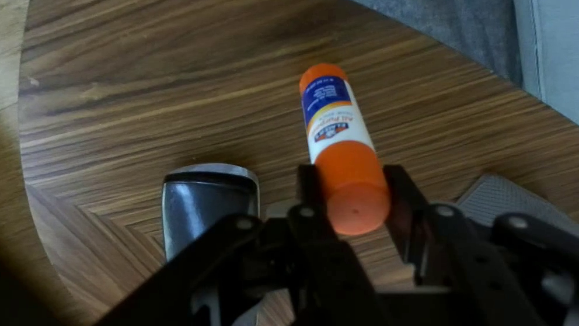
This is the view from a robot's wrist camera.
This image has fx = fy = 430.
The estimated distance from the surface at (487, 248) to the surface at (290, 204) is 7.8 inches.
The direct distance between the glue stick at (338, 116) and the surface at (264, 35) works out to 3.0 inches.
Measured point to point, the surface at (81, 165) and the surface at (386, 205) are 8.0 inches apart.
